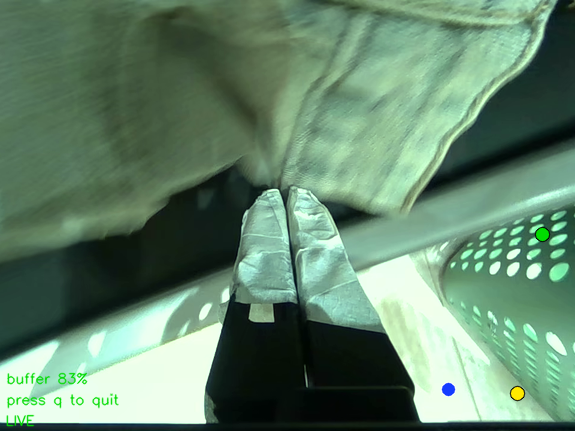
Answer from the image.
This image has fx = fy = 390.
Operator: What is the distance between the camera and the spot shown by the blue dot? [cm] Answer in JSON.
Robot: {"answer_cm": 56}
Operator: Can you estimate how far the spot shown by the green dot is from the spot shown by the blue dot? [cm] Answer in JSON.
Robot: {"answer_cm": 27}
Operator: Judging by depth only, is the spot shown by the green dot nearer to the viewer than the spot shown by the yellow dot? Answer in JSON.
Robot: {"answer": true}
